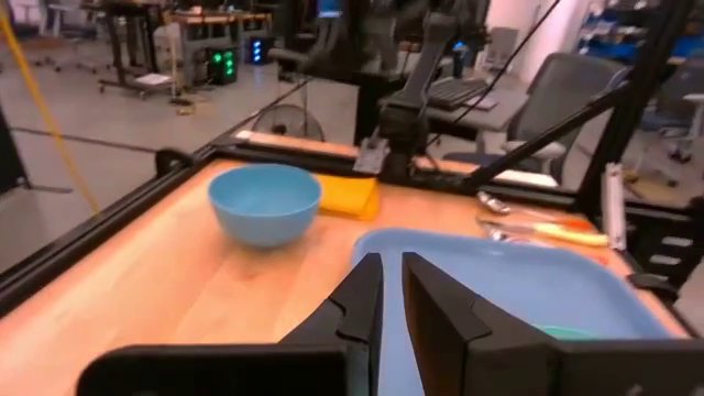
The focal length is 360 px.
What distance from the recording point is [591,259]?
491 millimetres

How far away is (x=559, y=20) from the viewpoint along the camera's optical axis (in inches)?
168.12

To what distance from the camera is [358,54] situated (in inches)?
18.17

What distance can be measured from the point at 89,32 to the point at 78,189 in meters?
3.136

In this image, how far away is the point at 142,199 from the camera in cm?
52.0

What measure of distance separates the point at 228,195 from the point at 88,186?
2.294m

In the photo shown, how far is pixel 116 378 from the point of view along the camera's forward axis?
1.44 inches

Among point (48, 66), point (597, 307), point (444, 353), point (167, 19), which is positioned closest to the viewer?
point (444, 353)

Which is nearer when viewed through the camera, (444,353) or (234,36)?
(444,353)

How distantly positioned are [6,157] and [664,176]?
490.8 centimetres

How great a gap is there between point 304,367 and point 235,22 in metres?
5.598

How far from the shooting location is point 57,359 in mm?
306

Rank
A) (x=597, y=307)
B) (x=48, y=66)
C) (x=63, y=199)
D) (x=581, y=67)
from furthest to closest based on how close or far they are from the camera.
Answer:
(x=48, y=66)
(x=63, y=199)
(x=581, y=67)
(x=597, y=307)

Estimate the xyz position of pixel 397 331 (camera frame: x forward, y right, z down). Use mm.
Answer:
(377, 45, 138)

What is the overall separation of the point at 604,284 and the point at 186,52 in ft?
15.101

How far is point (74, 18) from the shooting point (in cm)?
412.3

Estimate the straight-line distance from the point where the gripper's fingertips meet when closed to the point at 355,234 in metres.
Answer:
0.422

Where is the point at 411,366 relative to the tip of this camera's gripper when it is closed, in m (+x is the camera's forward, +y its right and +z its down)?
(0.232, 0.045, 0.139)

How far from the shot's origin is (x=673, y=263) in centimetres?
67.4

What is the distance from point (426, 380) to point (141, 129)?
3.687 meters

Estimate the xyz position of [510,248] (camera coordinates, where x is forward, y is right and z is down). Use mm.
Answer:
(508, 223, 66)

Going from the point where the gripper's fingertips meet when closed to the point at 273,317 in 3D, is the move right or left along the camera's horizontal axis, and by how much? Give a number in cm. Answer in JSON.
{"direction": "left", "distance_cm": 9.6}

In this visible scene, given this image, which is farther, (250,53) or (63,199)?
(250,53)

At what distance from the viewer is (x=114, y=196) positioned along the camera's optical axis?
84.48 inches

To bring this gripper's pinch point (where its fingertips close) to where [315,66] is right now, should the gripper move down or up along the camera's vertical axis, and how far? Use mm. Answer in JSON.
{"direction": "up", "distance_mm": 202}

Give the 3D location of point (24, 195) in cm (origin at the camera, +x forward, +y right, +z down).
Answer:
(206.3, -193.3, -4.0)

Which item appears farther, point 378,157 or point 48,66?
point 48,66
